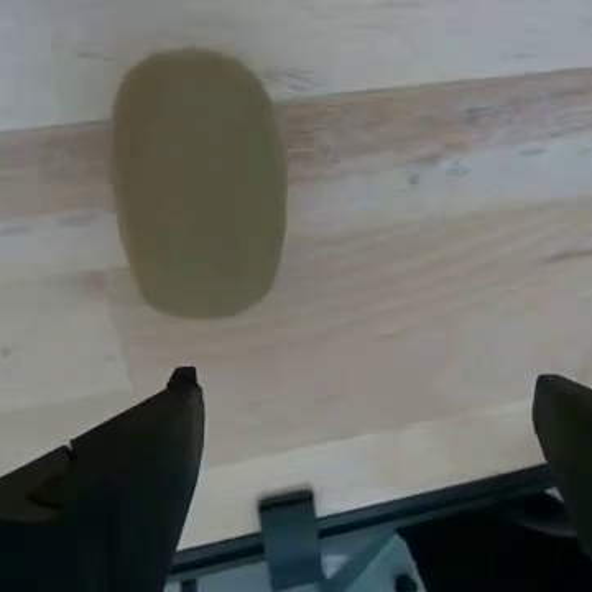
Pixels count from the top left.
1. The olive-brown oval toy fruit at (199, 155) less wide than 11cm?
yes
